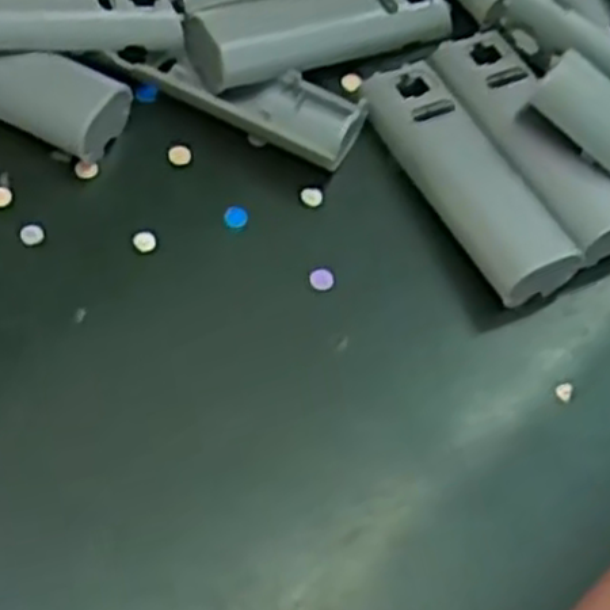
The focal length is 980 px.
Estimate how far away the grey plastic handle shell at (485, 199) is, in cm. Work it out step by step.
Edge pixels: (382, 72), (551, 294)
Physical size ≈ 10.0 cm
Apparent size = √((551 − 382)² + (294 − 72)²) = 279 px
Depth = focal length × physical size / apparent size = 980 × 10.0 / 279 = 35.1 cm
